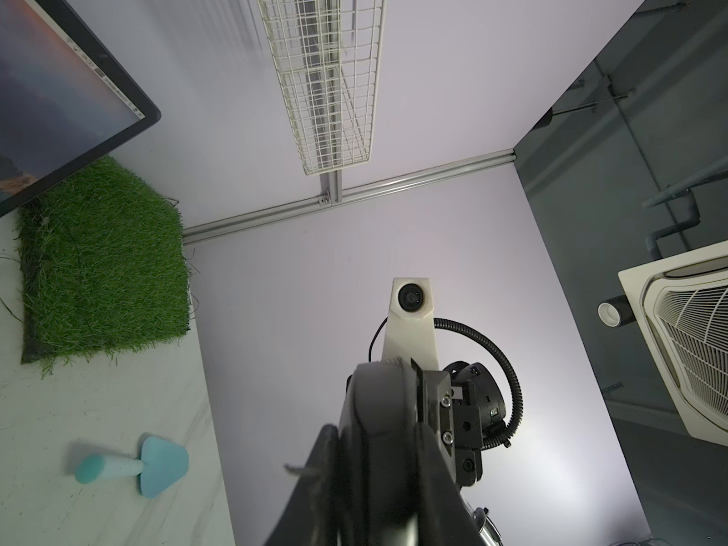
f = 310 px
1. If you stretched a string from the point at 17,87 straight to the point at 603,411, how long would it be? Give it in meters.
1.139 m.
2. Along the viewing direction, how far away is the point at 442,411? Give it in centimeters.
21.6 cm.
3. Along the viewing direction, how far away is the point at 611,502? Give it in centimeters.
75.4 cm.
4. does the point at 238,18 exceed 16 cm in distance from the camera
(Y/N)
Y.
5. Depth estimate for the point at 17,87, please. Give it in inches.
8.1 in.
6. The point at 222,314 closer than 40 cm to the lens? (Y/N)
N.
